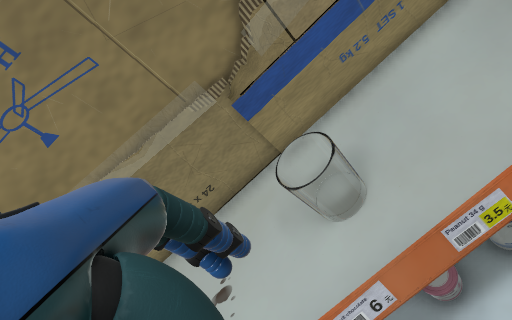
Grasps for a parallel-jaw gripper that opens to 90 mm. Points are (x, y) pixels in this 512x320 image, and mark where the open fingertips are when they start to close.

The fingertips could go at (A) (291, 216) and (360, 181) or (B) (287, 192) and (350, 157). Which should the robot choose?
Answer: B

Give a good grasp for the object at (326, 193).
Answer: [[290, 198], [343, 146]]

